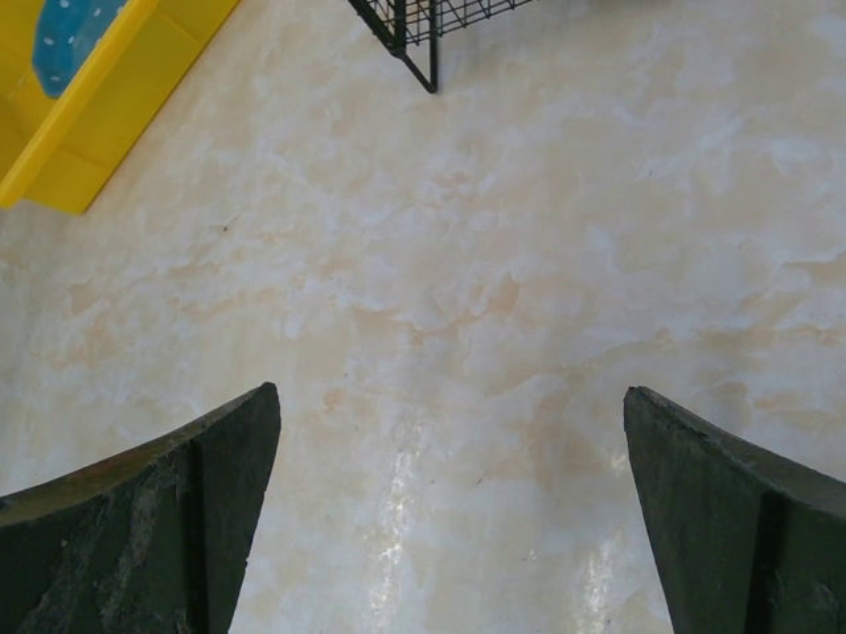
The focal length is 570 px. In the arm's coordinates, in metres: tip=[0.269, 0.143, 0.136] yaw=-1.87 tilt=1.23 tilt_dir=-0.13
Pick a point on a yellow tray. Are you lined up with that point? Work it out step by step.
Yellow tray: at (42, 145)
Spot straight below the gripper: (572, 445)
Error right in the picture ~ -0.348 m
Error up in the picture ~ 0.215 m
Picture right, in the arm's axes = (cos(yaw), sin(yaw)) = (cos(-1.87), sin(-1.87)) = (-0.295, -0.956)
Picture up, in the arm's axes = (-sin(yaw), cos(yaw)) = (0.956, -0.295)
Move = error right * picture right + error up * picture up = -0.348 * (-0.295, -0.956) + 0.215 * (0.956, -0.295) = (0.308, 0.269) m
Target = tip + move = (0.269, 0.143) + (0.308, 0.269) = (0.577, 0.412) m
Distance to move = sqrt(0.308**2 + 0.269**2) = 0.409 m
Lined up (within 0.02 m)? 0.409 >= 0.02, so no
